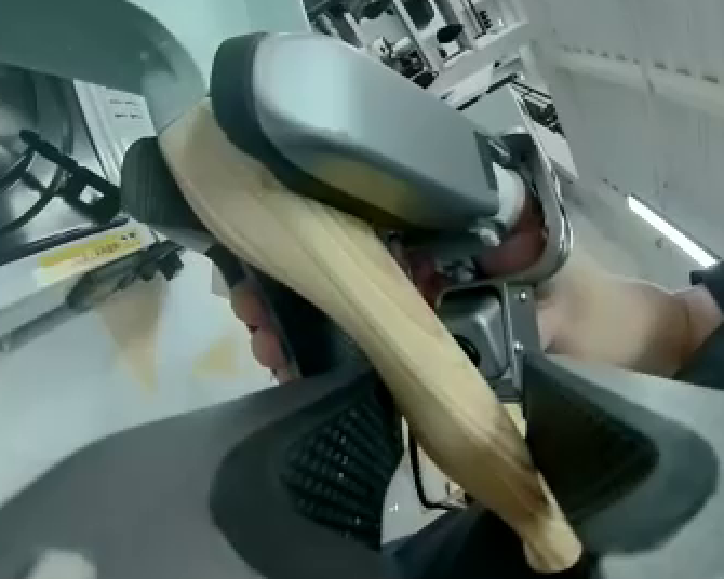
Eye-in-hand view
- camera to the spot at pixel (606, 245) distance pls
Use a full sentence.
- The camera sees the spot at pixel (606, 245) at a depth of 427 cm.
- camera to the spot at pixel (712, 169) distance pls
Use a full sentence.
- The camera sees the spot at pixel (712, 169) at a depth of 146 cm.
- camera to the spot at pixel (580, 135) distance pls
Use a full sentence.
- The camera sees the spot at pixel (580, 135) at a depth of 314 cm.
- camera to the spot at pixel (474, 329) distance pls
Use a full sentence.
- The camera sees the spot at pixel (474, 329) at a depth of 12 cm.
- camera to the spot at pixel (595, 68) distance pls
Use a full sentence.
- The camera sees the spot at pixel (595, 68) at a depth of 196 cm.
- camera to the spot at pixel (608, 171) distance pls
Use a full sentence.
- The camera sees the spot at pixel (608, 171) at a depth of 326 cm.
